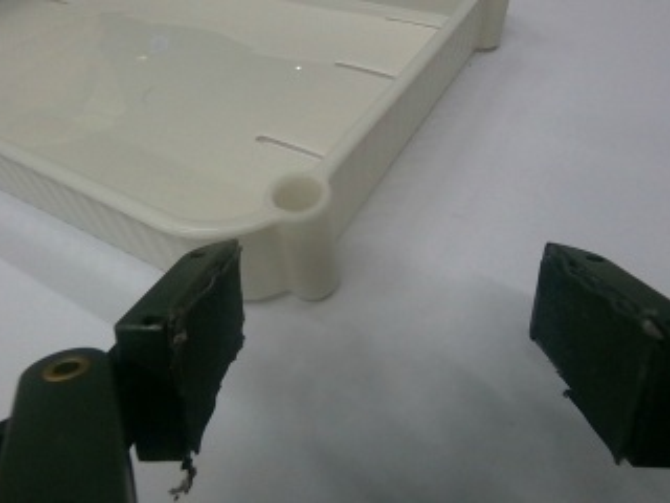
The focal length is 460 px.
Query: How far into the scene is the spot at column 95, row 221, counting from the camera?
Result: 14.4cm
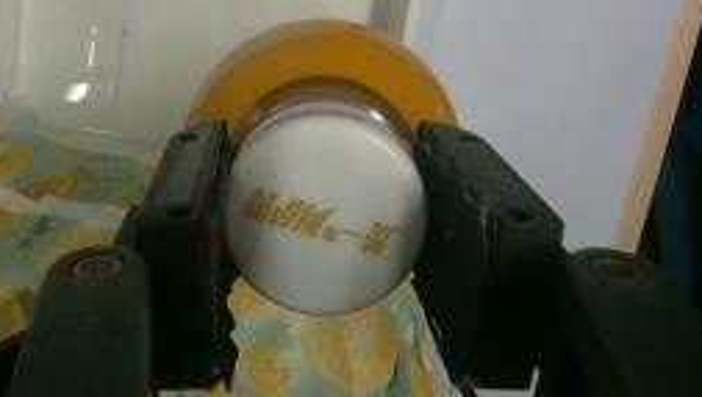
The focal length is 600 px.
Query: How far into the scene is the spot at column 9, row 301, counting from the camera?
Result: 18.0cm
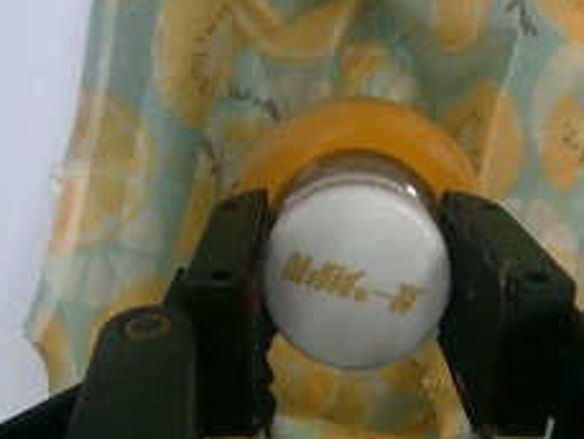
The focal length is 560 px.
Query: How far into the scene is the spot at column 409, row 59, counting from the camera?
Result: 22.7cm
